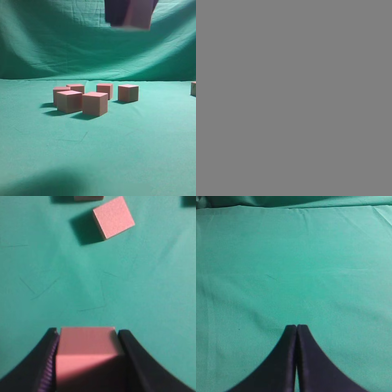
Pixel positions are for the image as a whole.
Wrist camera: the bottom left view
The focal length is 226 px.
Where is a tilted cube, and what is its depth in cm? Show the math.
Position in the image: (114, 217)
Edge pixels: (106, 203), (120, 232)
Size in the image = sqrt((120 - 106)^2 + (232 - 203)^2) = 32 px
Physical size ≈ 3.0 cm
Distance from the camera = focal length * physical size / size in the image = 226 * 3.0 / 32 = 21.2 cm
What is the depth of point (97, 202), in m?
0.238
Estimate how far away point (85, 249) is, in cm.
24.0
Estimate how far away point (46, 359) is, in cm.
8.7
